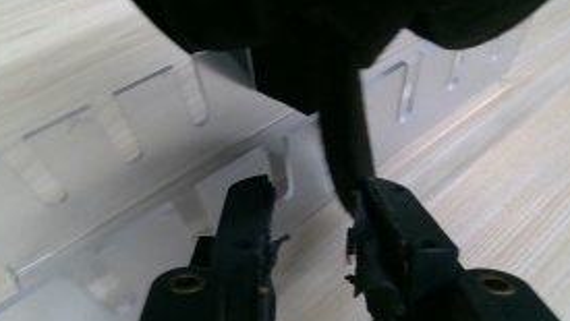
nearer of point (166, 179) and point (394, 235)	Point (394, 235)
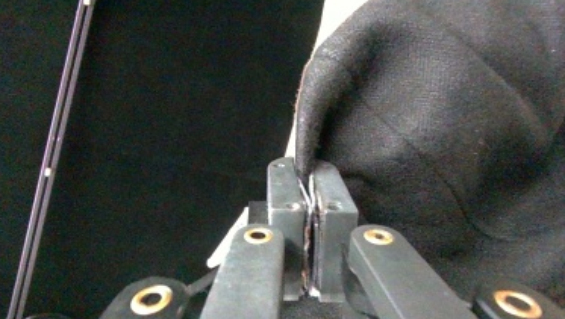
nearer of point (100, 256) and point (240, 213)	Point (100, 256)
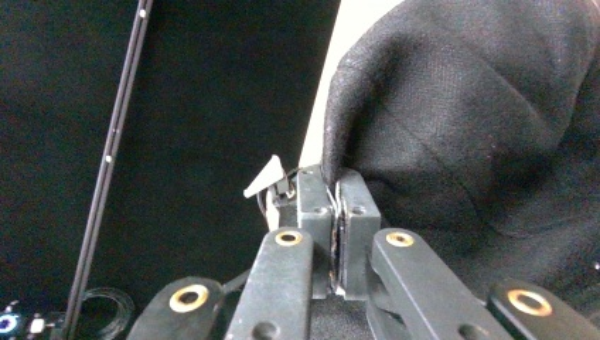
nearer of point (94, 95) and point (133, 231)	Point (94, 95)
